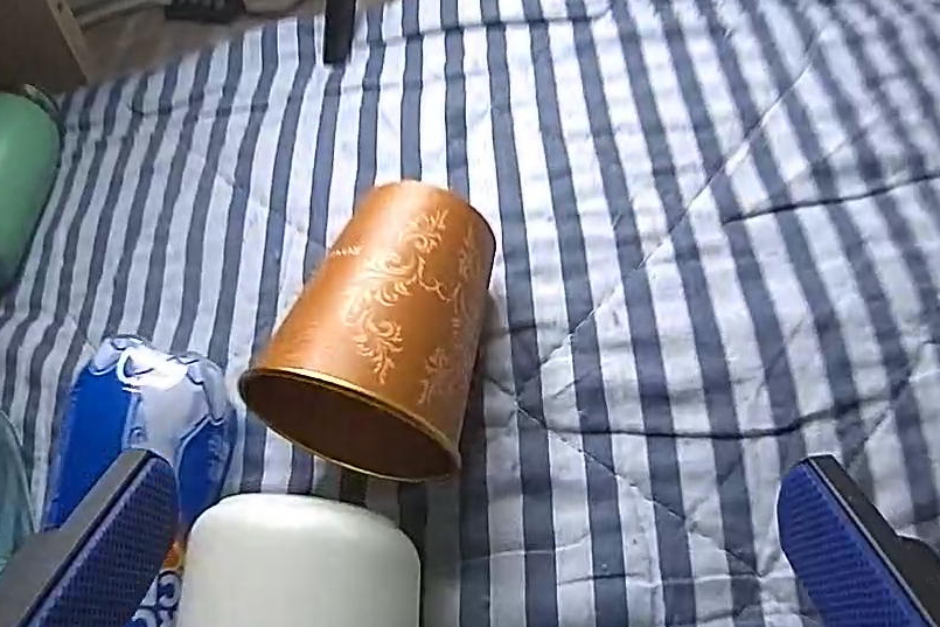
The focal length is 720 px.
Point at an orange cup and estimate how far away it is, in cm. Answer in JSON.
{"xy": [364, 375], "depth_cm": 20.4}
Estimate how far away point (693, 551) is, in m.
0.221
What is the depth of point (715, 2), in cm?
35.5
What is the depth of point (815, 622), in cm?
19.6
